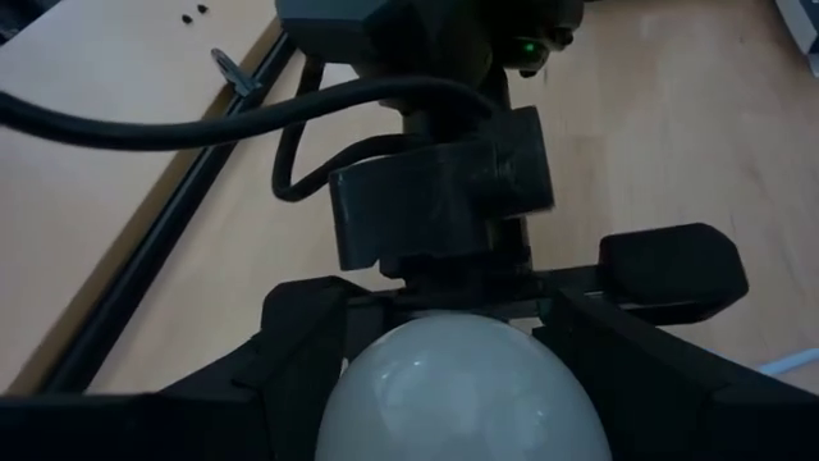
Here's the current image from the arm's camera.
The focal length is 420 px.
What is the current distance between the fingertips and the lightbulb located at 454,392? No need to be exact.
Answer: Straight-line range from the fingertips to the lightbulb located at 454,392: 4 cm.
